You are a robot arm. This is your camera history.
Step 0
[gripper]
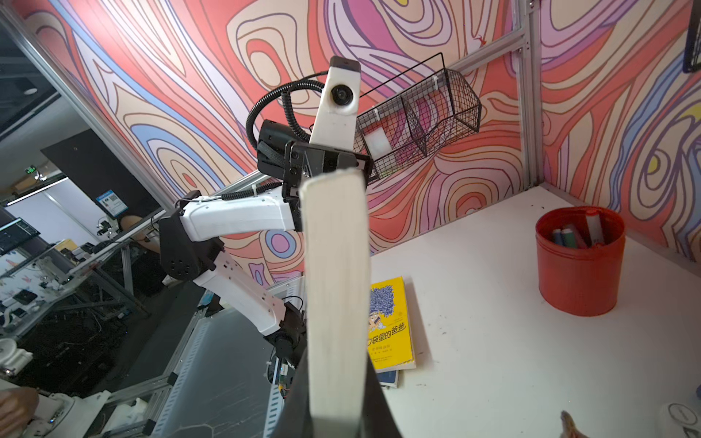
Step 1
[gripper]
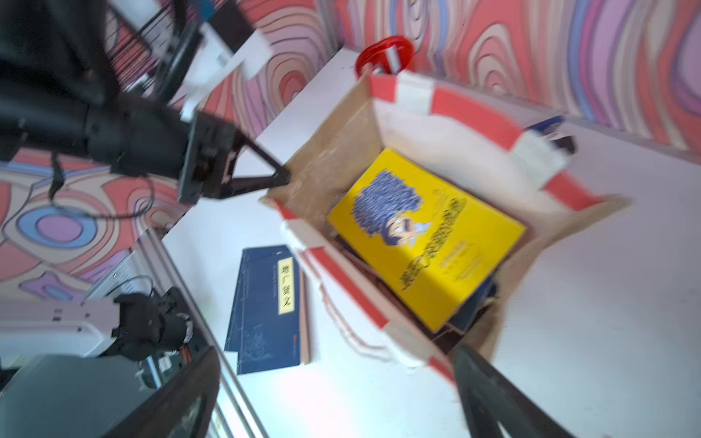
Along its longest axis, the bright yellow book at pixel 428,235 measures 207mm.
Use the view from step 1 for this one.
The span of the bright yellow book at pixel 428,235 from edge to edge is 147mm.
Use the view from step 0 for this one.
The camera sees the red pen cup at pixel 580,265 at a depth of 388mm.
